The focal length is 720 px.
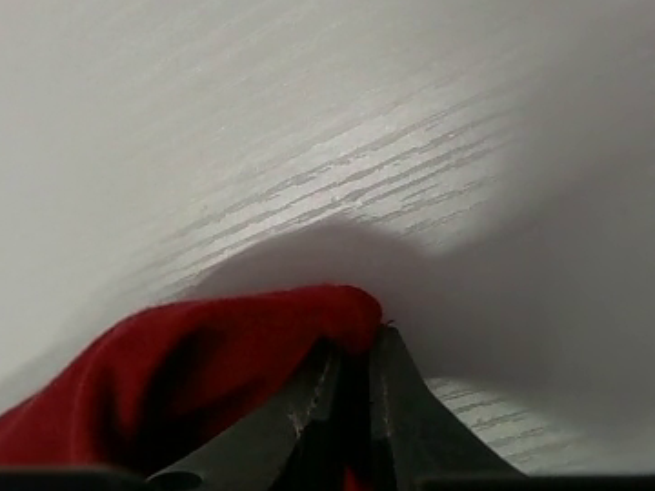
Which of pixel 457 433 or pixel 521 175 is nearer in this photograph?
pixel 457 433

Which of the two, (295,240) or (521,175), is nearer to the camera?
(521,175)

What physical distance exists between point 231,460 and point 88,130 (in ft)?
0.343

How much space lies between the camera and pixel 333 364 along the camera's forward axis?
0.122 m

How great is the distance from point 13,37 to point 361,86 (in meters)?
0.082

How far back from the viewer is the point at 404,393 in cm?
10.5

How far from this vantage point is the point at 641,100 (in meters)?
0.119

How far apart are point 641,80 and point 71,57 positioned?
117mm

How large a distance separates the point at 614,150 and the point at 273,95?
66mm

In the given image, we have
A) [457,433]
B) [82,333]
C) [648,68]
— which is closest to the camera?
[457,433]

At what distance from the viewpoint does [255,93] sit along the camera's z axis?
0.146 metres

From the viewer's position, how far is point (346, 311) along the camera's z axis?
0.143m

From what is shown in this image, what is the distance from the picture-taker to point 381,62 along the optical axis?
0.135 meters

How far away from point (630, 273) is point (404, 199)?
0.146 feet

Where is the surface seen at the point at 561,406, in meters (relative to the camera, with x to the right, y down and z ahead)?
(0.047, 0.032, 0.140)

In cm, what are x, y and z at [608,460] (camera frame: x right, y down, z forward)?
(5.6, 4.3, 13.9)

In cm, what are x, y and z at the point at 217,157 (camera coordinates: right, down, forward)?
(-2.3, -1.8, 15.4)

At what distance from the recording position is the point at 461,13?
0.415 ft

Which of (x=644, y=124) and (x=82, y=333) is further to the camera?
(x=82, y=333)

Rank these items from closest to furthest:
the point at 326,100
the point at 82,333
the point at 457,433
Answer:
the point at 457,433, the point at 326,100, the point at 82,333

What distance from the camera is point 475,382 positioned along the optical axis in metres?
0.146

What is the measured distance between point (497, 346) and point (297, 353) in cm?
4.1

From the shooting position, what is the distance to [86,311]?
0.180 metres
